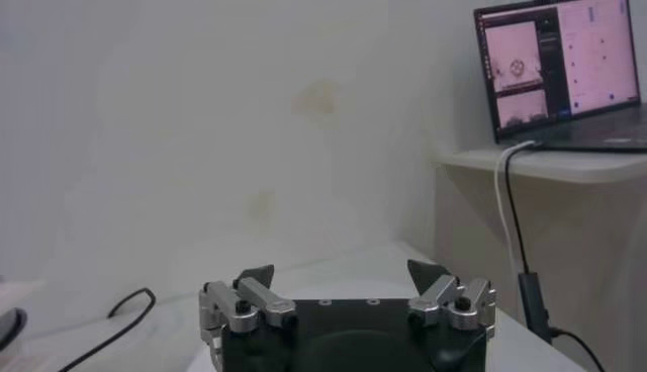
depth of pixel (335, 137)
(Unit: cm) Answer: 67.2 centimeters
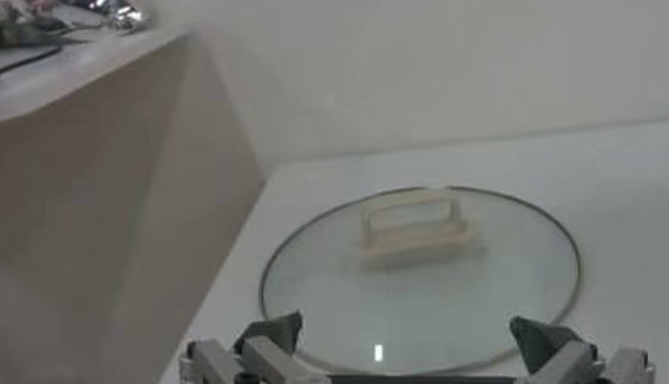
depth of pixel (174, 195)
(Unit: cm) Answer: 80.6 centimeters
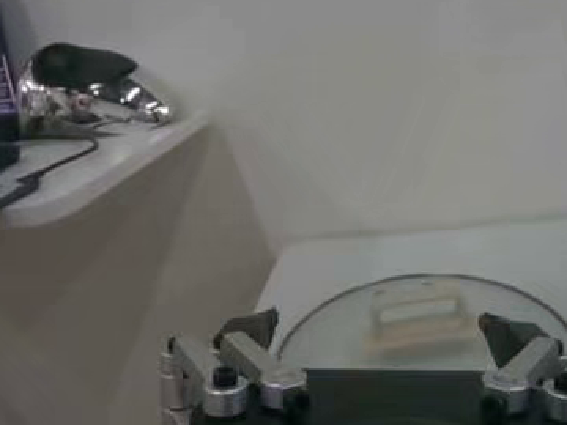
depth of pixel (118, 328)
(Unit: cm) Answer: 89.9 centimeters
